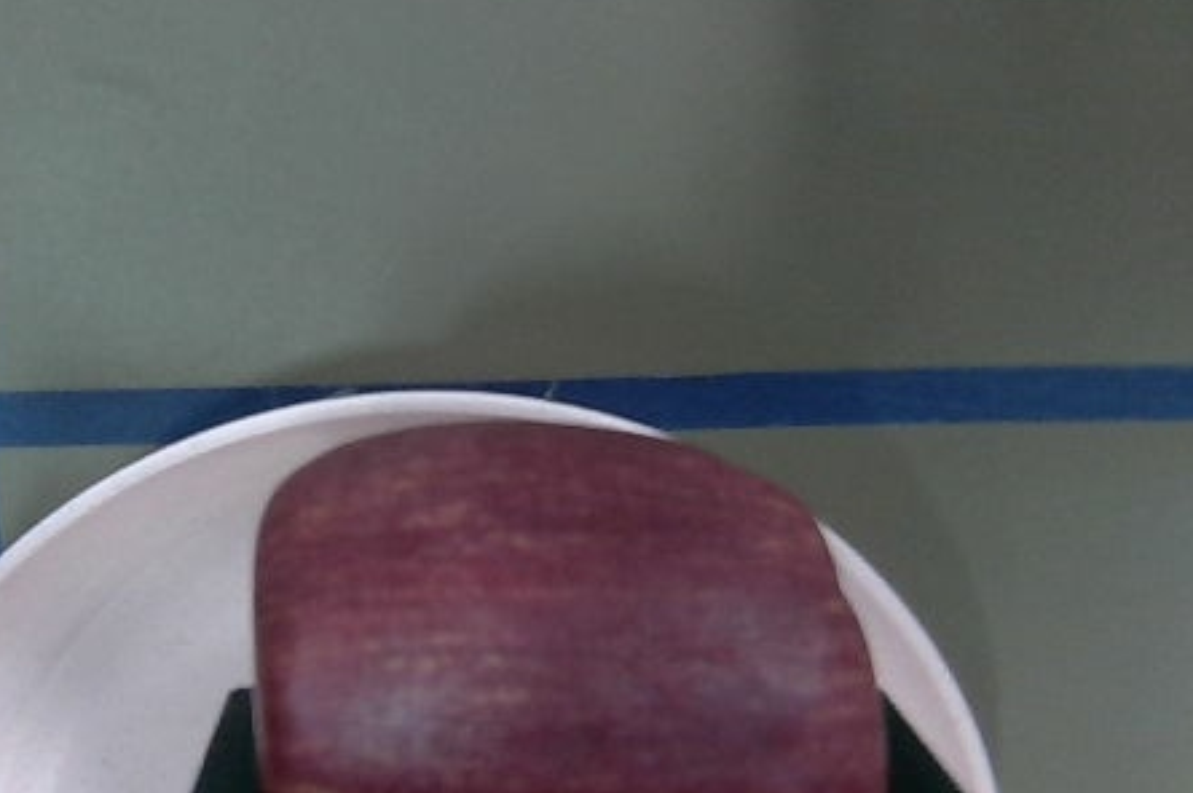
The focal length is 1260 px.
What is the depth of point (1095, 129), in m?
0.208
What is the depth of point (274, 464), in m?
0.199
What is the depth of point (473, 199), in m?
0.208
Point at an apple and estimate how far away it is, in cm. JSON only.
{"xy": [572, 735], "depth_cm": 11.8}
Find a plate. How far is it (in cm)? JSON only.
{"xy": [49, 719], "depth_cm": 21.9}
